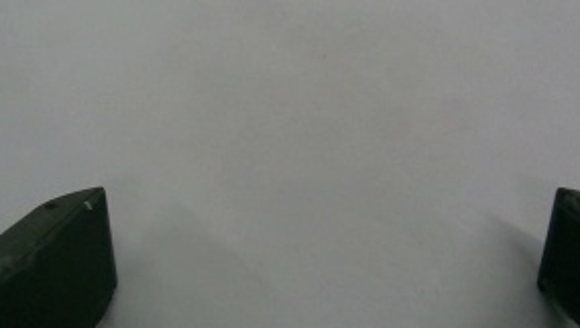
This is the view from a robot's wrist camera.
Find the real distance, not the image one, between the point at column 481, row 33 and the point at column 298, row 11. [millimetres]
54 mm.
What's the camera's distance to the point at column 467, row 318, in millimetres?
94 mm.
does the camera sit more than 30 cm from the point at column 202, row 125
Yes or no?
No.
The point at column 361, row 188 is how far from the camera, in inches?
4.2 in.
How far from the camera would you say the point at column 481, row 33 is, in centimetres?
13.0 cm.
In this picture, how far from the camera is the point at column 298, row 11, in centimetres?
13.4 cm.
